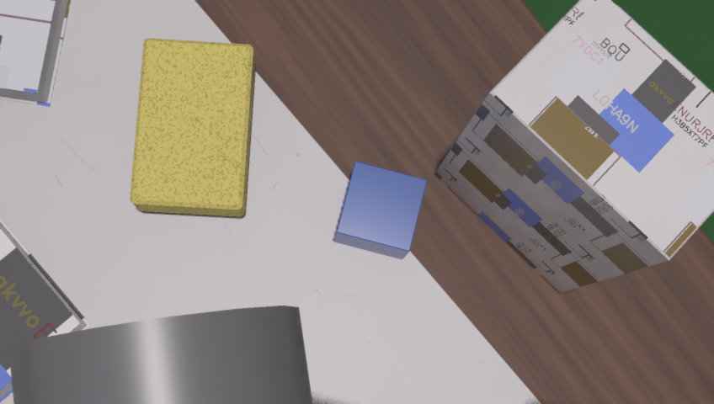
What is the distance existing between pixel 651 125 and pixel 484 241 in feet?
0.575

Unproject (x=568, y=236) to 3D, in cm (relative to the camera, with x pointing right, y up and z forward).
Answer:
(9.7, -1.6, 46.1)

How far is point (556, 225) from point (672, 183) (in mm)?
79

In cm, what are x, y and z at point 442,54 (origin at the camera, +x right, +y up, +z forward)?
(4.9, 8.4, 57.3)

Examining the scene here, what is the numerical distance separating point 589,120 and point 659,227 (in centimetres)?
4.9

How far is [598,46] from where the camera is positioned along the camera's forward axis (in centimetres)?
39.9

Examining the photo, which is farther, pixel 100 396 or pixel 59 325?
pixel 59 325

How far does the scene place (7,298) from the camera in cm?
50.9

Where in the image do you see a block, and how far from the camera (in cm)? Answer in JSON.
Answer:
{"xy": [380, 210], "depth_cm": 51.6}

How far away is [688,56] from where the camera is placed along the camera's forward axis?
1586 mm

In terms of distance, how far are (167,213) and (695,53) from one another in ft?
4.092

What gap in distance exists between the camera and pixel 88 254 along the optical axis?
543 mm

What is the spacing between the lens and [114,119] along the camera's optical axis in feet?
1.823

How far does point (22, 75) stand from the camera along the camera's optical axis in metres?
0.529

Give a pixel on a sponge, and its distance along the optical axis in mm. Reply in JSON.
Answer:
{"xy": [194, 129], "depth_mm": 522}

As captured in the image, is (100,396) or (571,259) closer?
(100,396)

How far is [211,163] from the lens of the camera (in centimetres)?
52.0

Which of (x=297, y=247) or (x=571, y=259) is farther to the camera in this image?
(x=297, y=247)

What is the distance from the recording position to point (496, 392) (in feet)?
1.779
